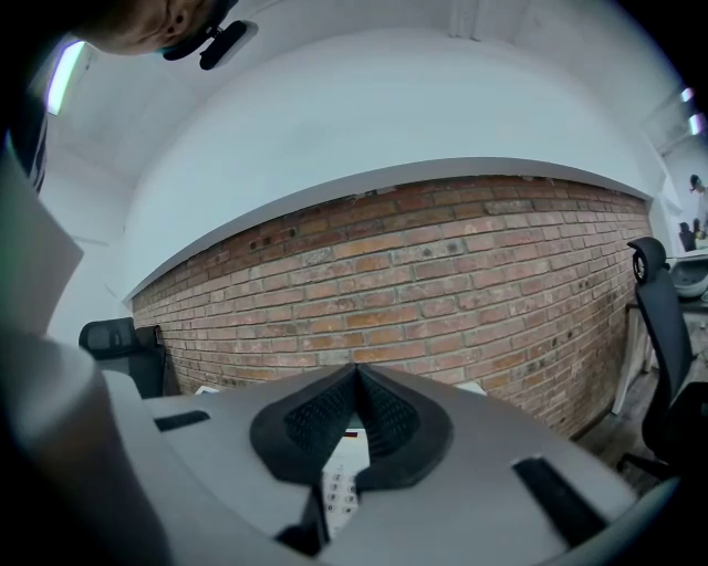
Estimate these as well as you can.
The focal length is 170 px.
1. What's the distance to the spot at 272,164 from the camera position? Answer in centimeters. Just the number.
47.6
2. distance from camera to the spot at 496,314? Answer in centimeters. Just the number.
44.9
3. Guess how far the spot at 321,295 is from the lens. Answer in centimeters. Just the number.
56.3
